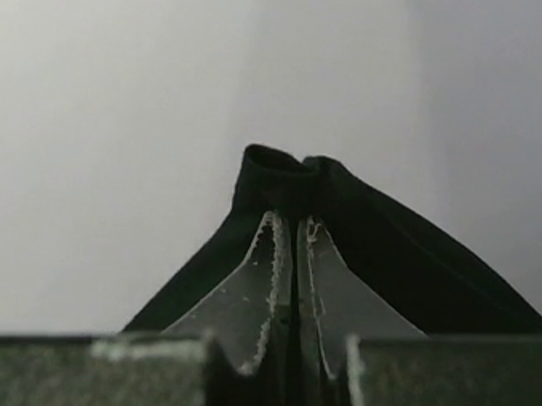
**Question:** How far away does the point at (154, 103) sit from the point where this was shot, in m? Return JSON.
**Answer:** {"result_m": 0.853}

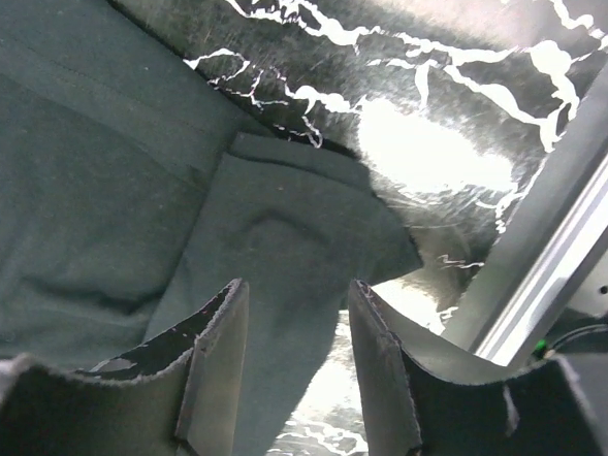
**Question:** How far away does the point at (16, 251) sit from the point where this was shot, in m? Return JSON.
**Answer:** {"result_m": 0.257}

